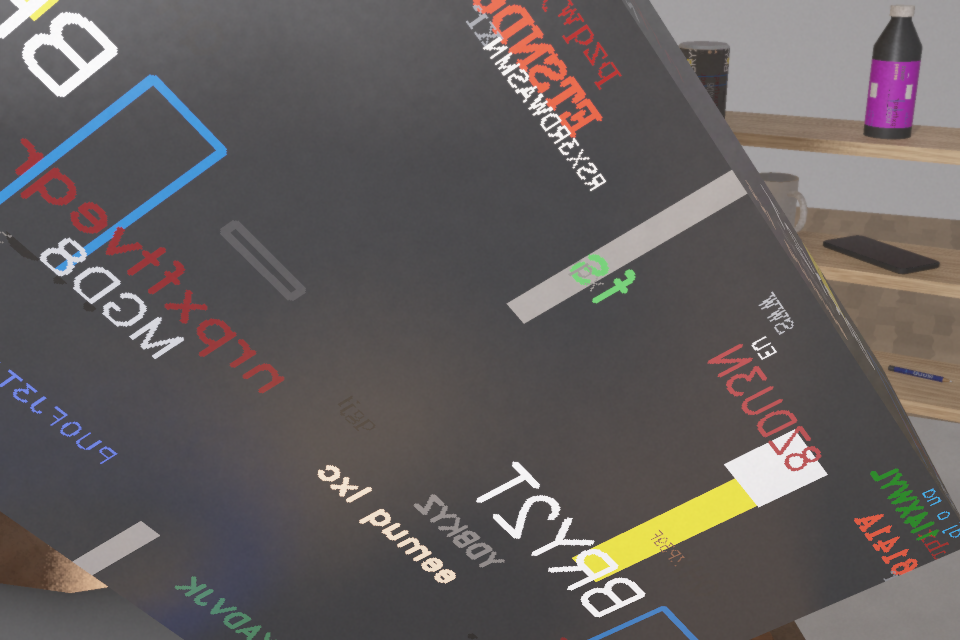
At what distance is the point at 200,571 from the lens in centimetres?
21.7

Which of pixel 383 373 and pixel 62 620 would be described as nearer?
pixel 383 373

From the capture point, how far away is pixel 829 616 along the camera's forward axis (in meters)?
0.458

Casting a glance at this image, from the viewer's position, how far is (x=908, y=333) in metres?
3.203

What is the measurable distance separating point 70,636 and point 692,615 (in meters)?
0.165

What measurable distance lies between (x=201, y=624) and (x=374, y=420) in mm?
70

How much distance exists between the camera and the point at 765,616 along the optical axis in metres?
0.230

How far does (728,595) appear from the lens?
0.225m

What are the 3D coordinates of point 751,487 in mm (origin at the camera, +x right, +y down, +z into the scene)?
(53, 33, 207)

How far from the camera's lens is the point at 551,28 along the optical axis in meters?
0.152

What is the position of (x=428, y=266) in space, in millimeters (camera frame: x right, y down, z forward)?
(-8, -9, 175)

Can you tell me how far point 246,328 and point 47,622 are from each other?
6.00 inches

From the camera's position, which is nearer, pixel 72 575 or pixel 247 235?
pixel 247 235

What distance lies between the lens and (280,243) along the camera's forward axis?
17.2 centimetres

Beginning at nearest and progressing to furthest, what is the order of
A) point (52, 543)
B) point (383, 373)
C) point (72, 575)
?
point (383, 373), point (52, 543), point (72, 575)

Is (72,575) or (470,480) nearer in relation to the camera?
(470,480)

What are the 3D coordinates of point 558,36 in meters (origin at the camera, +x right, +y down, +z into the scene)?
(0.011, -0.041, 0.152)

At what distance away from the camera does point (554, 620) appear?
229 mm

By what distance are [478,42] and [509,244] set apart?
0.113ft

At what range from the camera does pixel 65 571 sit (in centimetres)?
40.8

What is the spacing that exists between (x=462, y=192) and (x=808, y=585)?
0.391 feet

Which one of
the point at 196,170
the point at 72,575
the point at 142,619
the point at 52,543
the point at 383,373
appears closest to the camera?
the point at 196,170

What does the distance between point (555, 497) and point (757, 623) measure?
6.0 centimetres
